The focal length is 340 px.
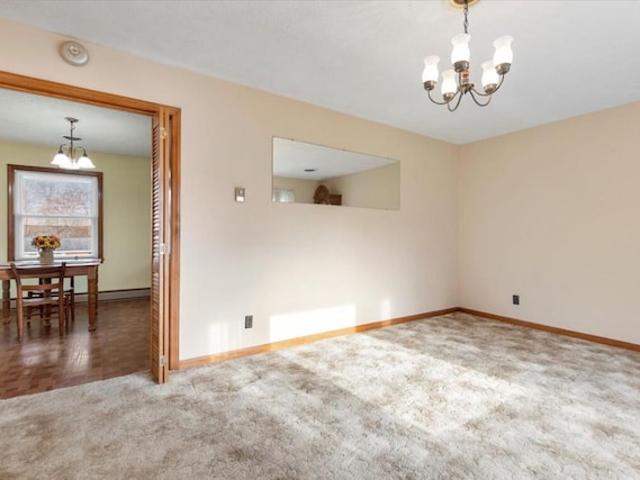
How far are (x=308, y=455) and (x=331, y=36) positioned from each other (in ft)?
8.44

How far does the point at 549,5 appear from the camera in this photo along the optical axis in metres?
2.01

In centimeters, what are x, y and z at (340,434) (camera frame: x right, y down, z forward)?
(12, 110, 193)

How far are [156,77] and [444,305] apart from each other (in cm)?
439

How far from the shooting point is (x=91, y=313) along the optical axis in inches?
161

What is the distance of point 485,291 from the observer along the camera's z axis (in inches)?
186

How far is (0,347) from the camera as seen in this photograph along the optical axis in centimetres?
338

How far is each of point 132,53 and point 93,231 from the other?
414cm

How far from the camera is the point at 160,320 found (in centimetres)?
262

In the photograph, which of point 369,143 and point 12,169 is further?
point 12,169

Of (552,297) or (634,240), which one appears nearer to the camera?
(634,240)

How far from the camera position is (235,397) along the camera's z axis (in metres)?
2.37

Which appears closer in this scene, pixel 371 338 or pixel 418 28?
pixel 418 28

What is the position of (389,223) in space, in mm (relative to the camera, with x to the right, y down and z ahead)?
(875, -213, 4284)

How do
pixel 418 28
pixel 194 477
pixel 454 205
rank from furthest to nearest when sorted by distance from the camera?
1. pixel 454 205
2. pixel 418 28
3. pixel 194 477

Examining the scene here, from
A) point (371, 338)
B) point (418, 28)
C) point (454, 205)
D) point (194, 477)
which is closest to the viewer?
point (194, 477)

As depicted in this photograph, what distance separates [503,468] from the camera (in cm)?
166

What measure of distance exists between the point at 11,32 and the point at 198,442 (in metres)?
2.81

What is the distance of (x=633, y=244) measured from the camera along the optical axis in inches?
135

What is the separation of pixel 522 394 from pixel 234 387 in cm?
207

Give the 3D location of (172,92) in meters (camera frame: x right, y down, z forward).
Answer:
(-1.20, -1.21, 2.81)

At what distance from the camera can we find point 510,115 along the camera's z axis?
3.79 metres

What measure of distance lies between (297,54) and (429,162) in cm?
269
